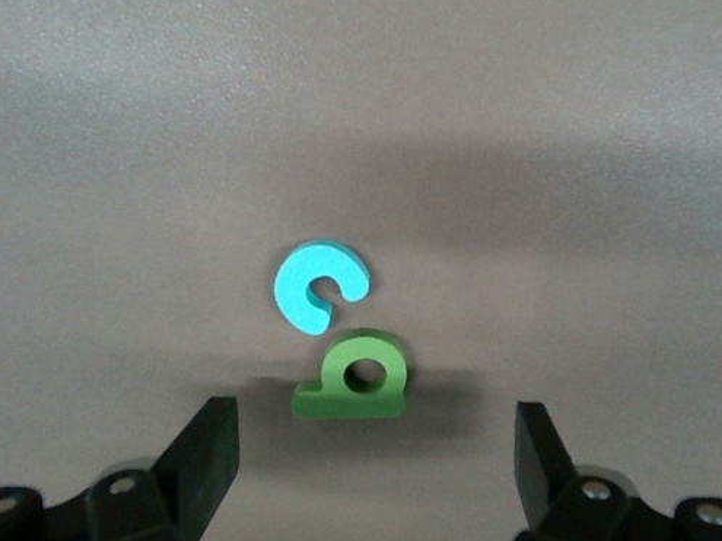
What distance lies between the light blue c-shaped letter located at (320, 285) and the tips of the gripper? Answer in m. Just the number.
0.047

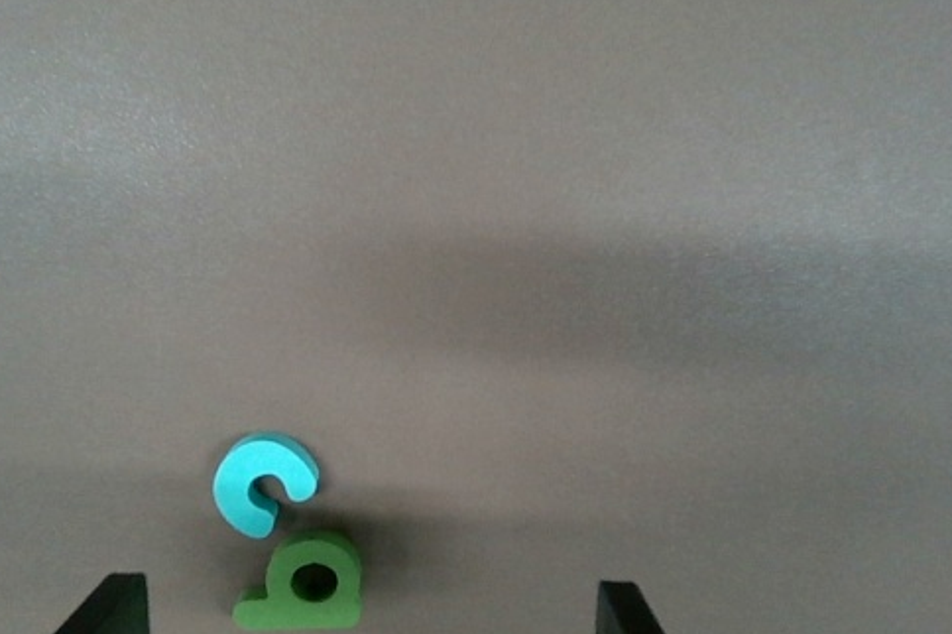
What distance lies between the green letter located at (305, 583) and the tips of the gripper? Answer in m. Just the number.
0.042

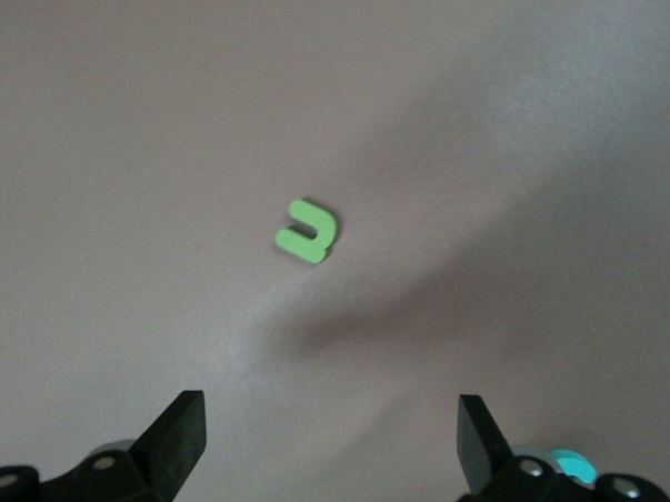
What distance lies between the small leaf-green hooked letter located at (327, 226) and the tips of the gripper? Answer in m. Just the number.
0.082

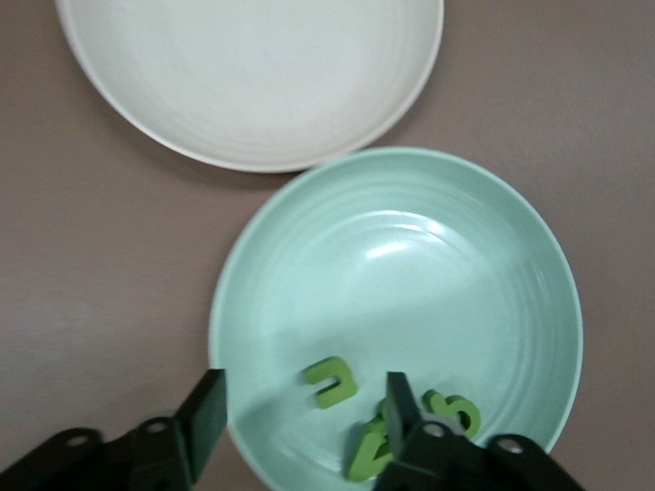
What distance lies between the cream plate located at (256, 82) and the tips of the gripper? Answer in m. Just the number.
0.166

